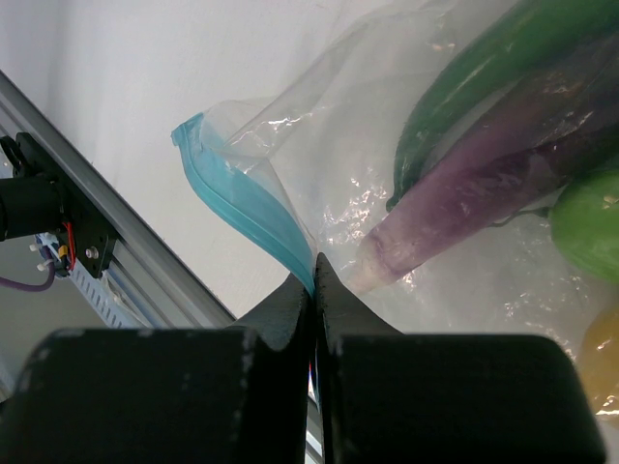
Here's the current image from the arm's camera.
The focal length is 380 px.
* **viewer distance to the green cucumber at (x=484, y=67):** 0.169 metres
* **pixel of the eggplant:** (x=474, y=193)
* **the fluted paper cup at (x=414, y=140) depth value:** Fluted paper cup not visible
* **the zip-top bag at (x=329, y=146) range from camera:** 0.231 metres
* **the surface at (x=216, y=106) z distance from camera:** 0.265 metres
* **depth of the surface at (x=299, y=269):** 0.134 metres
